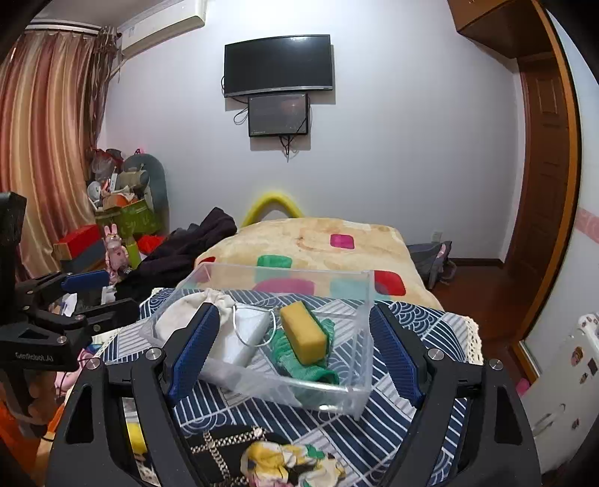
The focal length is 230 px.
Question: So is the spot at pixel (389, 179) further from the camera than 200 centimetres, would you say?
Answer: No

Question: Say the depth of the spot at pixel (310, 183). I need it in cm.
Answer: Approximately 152.8 centimetres

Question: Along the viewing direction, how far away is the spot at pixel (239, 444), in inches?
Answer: Approximately 5.9 inches

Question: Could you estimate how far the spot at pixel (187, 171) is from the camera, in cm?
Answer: Approximately 156.8 centimetres

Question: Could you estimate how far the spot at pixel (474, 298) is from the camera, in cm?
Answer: Approximately 127.6 centimetres

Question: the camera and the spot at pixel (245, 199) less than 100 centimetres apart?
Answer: No

